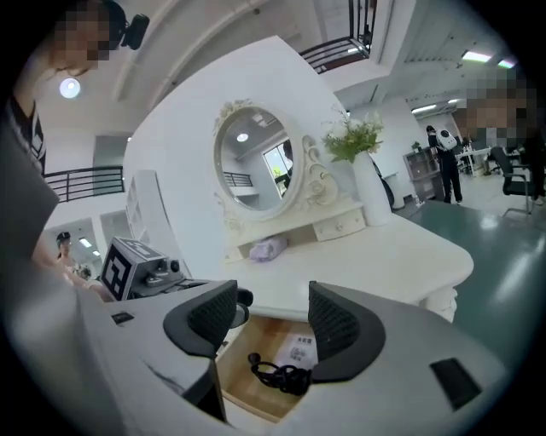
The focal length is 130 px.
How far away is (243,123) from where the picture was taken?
60.6 cm

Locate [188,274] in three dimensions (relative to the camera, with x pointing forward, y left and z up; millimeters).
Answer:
(1152, 888, -605)

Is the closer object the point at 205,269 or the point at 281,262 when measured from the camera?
the point at 281,262

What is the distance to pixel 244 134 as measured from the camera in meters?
0.628

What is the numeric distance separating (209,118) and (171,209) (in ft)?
2.952

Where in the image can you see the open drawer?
(247, 358)

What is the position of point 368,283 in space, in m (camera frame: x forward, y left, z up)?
(0.175, -0.161, -0.113)

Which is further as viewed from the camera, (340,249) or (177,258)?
(177,258)

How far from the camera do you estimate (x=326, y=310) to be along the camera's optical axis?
2.64 inches

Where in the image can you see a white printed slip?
[301, 347]

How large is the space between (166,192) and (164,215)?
0.788 feet

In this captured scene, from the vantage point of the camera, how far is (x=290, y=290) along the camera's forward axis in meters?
0.257

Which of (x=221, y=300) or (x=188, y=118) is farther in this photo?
(x=188, y=118)

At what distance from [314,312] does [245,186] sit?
2.252 ft

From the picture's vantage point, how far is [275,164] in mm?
599

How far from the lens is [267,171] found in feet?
2.049

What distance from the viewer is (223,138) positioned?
26.45 inches

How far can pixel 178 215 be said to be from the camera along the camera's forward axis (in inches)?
40.18

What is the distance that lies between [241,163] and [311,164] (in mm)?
394
